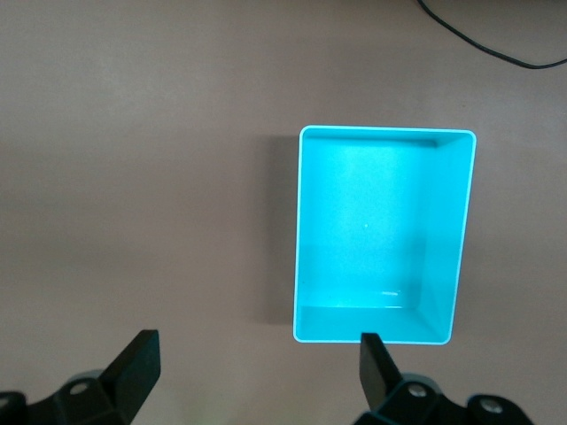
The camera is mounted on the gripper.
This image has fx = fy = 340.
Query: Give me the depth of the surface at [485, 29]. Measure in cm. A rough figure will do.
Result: Approx. 53 centimeters.
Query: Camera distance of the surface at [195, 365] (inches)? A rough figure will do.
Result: Approx. 25 inches.
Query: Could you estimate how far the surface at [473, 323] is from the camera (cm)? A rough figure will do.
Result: Approx. 62 centimeters.
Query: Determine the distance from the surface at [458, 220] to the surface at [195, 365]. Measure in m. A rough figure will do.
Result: Approx. 0.51 meters.
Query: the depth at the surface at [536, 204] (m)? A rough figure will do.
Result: Approx. 0.58 meters.
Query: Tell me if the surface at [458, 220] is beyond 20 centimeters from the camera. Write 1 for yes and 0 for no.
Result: 1
